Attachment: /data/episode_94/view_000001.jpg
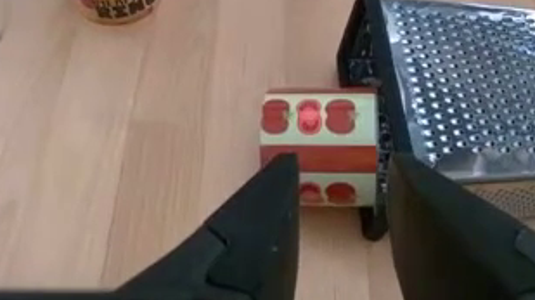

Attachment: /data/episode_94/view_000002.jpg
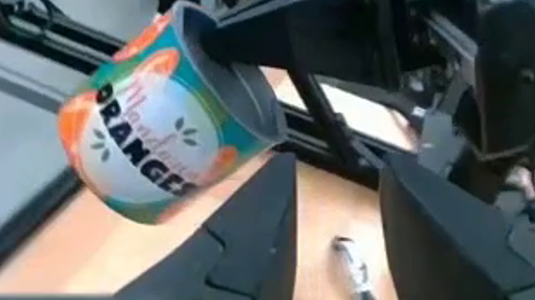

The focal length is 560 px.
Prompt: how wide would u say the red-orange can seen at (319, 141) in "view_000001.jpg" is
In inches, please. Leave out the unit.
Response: 2.2

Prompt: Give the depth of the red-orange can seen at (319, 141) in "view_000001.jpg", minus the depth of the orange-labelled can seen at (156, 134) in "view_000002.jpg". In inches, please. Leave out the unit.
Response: 3.4

